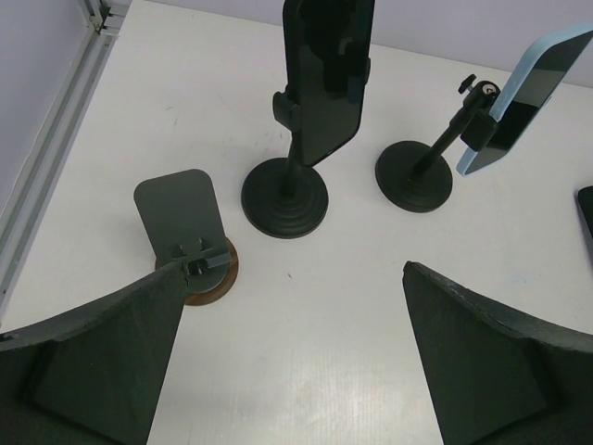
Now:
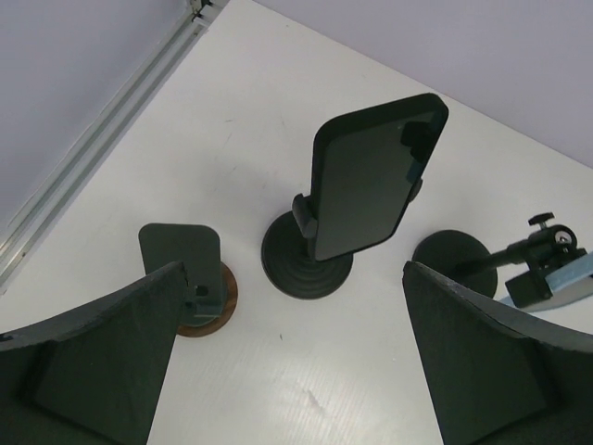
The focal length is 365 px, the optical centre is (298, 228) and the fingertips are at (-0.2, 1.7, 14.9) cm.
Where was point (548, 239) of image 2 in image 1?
[479, 95]
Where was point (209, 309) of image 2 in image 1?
[220, 257]
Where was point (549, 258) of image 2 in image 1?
[486, 105]
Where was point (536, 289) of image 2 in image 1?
[485, 126]
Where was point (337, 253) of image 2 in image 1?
[321, 154]
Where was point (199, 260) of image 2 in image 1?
[198, 208]
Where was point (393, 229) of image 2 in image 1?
[358, 119]
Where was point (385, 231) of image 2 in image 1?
[353, 121]
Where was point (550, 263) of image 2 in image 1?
[488, 106]
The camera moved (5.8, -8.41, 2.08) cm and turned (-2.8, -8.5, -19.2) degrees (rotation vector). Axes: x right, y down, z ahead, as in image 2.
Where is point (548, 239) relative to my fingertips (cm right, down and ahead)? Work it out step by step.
Match in image 1: (479, 95)
Lens distortion: small
With the camera's turn undone = (479, 95) rotated by (2.8, 8.5, 19.2) degrees = (598, 145)
Shift in y = 145 − 239 = -94 px
Pixels from centre = 145 − 228 = -83 px
Depth = (focal length × move down − pixels from centre × move ahead) ÷ shift = (365 × (-8.41) − (-83) × 2.08) ÷ (-94) = (-3069.65 − (-172.64)) ÷ (-94) = -2897.01 ÷ (-94) = 30.8 cm
Right of the camera ≈ 21.4 cm
Down from the camera ≈ 1.0 cm
Offset = (right, down, depth) − fingertips = (21.4, 1.0, 30.8) − (-0.2, 1.7, 14.9) = (21.6, -0.7, 15.9) cm
Between the fingers? no
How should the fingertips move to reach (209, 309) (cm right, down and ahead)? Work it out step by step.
Match in image 1: (220, 257)
Lens distortion: small
With the camera's turn undone = (220, 257) rotated by (2.8, 8.5, 19.2) degrees = (272, 221)
Shift in y = 221 − 309 = -88 px
Pixels from centre = 221 − 228 = -7 px
Depth = (focal length × move down − pixels from centre × move ahead) ÷ shift = (365 × (-8.41) − (-7) × 2.08) ÷ (-88) = (-3069.65 − (-14.56)) ÷ (-88) = -3055.09 ÷ (-88) = 34.7 cm
Right of the camera = (x − centre x) × depth ÷ focal length = (209 − 298) × 34.7 ÷ 365 = -8.5 cm
Down from the camera = (y − centre y) × depth ÷ focal length = (309 − 228) × 34.7 ÷ 365 = 7.7 cm
Offset = (right, down, depth) − fingertips = (-8.5, 7.7, 34.7) − (-0.2, 1.7, 14.9) = (-8.3, 6.0, 19.8) cm
Between the fingers? no
